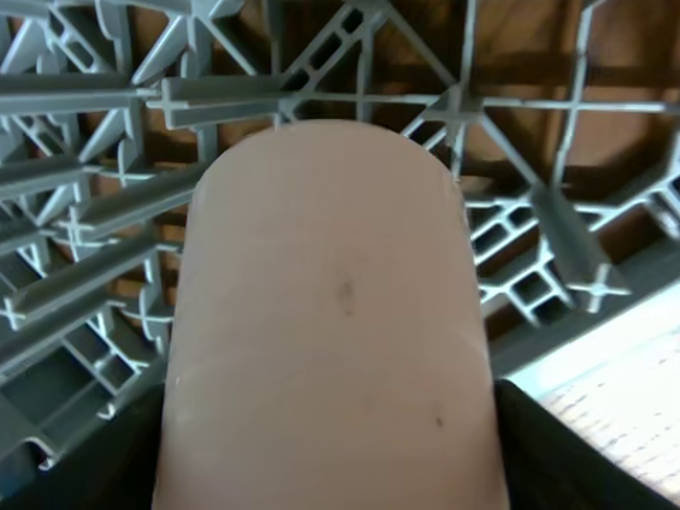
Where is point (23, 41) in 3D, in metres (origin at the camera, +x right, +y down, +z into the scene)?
(-0.148, -0.100, 0.212)

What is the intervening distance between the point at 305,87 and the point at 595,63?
0.108 metres

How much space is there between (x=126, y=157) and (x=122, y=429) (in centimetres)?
17.2

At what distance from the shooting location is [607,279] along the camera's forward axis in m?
0.112

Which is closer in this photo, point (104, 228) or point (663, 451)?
point (104, 228)

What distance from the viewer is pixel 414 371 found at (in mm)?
71

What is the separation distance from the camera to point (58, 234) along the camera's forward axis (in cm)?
24.3

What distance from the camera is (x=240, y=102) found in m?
0.156

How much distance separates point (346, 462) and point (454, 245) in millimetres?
45

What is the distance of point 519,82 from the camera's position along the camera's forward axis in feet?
0.569

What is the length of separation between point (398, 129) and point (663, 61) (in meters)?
0.095

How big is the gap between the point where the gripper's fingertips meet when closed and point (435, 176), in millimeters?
55

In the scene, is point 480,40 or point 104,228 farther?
point 480,40

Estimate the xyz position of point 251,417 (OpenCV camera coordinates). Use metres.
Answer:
(-0.013, 0.024, 0.067)

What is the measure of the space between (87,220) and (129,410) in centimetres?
8.5

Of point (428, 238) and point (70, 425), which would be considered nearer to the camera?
point (428, 238)

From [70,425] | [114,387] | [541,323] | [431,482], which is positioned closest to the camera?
[431,482]

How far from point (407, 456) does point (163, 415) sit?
1.71 inches

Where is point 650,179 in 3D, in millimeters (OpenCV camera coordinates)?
(113, -28, 167)

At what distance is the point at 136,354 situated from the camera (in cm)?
26.8

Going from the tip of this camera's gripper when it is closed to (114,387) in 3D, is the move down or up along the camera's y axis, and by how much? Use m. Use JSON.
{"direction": "down", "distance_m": 0.046}

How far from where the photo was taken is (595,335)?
0.579 ft

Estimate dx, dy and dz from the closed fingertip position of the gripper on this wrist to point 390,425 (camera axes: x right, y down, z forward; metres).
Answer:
(0.008, -0.009, -0.028)

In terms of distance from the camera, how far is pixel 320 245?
7.7 centimetres

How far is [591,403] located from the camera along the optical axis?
21.9 centimetres

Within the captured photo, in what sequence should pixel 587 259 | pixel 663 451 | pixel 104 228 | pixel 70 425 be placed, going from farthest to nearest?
1. pixel 70 425
2. pixel 663 451
3. pixel 104 228
4. pixel 587 259

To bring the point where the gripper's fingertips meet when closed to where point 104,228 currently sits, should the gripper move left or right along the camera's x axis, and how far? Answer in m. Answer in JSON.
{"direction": "left", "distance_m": 0.075}
